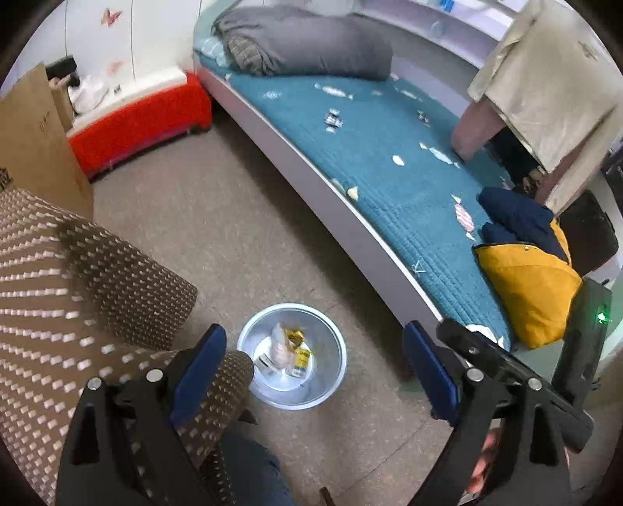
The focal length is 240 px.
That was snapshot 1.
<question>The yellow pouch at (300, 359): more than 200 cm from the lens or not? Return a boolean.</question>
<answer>False</answer>
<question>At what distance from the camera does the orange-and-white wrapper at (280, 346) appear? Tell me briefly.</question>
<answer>69.3 cm, roughly.</answer>
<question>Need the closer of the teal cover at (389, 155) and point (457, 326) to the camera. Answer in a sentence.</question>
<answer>The closer one is point (457, 326).</answer>
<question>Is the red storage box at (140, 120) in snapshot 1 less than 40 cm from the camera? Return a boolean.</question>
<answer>False</answer>
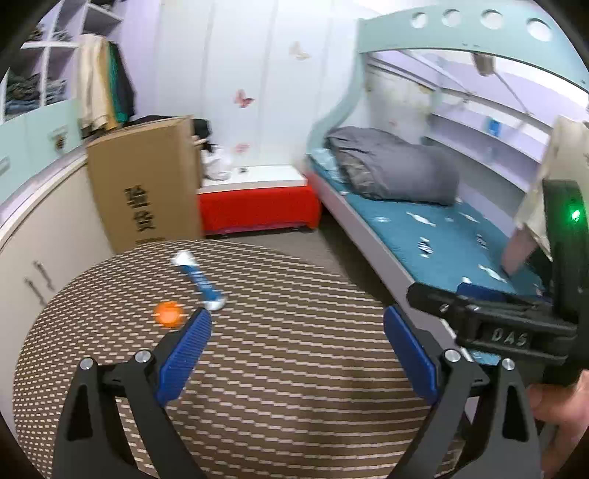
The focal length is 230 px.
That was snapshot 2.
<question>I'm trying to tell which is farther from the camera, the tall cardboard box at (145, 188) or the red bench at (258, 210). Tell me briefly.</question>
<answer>Looks like the red bench.</answer>
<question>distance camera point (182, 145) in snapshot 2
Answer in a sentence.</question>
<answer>Its depth is about 74.5 cm.</answer>
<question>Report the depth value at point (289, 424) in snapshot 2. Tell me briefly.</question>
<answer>Maybe 15.1 cm.</answer>
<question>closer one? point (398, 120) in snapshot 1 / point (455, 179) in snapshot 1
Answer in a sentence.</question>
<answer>That's point (455, 179) in snapshot 1.</answer>
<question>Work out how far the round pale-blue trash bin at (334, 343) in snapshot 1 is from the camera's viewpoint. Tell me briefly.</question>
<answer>Around 55.1 cm.</answer>
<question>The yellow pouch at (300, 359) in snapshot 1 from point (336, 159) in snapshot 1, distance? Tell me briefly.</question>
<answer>approx 58.7 cm</answer>
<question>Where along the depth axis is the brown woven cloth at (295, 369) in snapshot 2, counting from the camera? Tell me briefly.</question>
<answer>19.6 cm or so.</answer>
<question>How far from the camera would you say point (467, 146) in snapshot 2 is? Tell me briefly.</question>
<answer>Depth: 130.7 cm.</answer>
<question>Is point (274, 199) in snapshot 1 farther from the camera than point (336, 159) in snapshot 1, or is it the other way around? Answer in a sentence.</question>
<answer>It would be point (274, 199) in snapshot 1.</answer>
